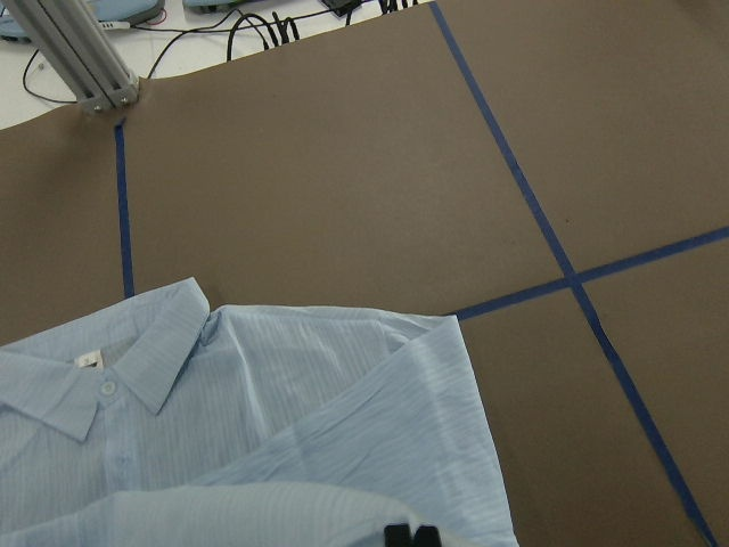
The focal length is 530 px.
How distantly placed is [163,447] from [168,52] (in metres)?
0.648

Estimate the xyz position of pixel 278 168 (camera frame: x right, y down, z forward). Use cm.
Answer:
(-9.3, -11.0, 56.0)

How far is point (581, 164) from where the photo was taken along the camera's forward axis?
0.515 m

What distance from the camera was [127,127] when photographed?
61.5 cm

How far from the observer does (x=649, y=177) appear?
499mm

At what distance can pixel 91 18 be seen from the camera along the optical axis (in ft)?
1.767

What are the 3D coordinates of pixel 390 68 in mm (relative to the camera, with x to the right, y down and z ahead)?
(28, -233, 605)

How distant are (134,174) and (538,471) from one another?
0.498 m

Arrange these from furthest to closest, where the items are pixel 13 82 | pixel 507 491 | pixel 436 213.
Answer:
pixel 13 82, pixel 436 213, pixel 507 491

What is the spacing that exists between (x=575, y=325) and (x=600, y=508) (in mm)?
141

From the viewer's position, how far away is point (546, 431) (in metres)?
0.408

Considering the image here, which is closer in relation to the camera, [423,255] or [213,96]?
[423,255]

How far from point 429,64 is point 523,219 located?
0.228 metres

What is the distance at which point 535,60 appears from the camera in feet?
1.917

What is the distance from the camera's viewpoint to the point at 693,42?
1.863 ft

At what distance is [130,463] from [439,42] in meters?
0.541

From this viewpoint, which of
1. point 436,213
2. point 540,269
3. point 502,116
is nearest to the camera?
point 540,269

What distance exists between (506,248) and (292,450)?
25.7 centimetres

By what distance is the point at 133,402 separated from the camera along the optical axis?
457 millimetres

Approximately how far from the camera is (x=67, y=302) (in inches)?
20.34

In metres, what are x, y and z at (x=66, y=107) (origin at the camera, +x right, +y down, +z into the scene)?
(-0.366, -0.201, 0.642)

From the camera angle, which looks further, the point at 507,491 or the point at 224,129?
the point at 224,129

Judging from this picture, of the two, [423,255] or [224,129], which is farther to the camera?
[224,129]
